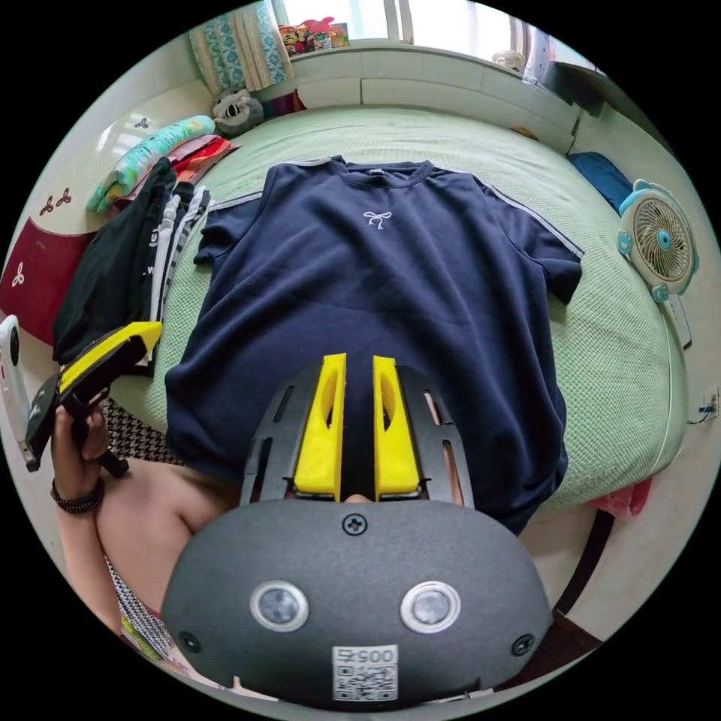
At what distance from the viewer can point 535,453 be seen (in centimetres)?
16.2

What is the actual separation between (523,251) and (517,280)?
0.203ft

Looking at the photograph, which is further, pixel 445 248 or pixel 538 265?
pixel 445 248

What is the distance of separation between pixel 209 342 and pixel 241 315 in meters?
0.058

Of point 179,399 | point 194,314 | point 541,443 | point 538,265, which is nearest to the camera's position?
point 541,443

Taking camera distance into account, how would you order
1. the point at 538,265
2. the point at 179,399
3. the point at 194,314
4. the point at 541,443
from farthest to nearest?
the point at 194,314, the point at 179,399, the point at 538,265, the point at 541,443

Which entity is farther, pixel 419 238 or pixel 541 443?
pixel 419 238

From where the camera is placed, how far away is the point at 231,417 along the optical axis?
22.2cm

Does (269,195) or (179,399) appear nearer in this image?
(179,399)

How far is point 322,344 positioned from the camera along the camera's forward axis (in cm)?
22.8

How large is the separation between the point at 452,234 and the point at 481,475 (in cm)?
30.9

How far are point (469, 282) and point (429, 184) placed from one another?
0.751ft

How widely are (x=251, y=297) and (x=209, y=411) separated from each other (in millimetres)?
161

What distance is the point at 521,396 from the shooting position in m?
0.180

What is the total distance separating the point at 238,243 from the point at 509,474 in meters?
0.478

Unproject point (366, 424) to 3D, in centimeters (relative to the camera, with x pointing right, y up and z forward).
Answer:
(0.3, -5.7, 20.3)

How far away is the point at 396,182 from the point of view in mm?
297

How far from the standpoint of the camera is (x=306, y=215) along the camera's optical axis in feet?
0.939

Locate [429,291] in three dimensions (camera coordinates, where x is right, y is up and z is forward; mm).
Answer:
(77, 88, 230)

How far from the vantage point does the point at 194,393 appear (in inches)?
9.07

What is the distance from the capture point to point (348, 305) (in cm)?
23.9

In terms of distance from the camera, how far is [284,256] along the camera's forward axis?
0.264 m

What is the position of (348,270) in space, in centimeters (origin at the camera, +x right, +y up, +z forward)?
(-1.9, 12.2, 25.1)
